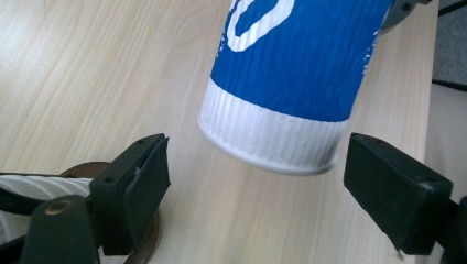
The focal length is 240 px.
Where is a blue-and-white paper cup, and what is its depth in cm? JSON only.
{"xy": [297, 43], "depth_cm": 8.5}
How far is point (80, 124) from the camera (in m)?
0.23
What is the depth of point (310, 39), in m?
0.08
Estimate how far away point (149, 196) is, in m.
0.08
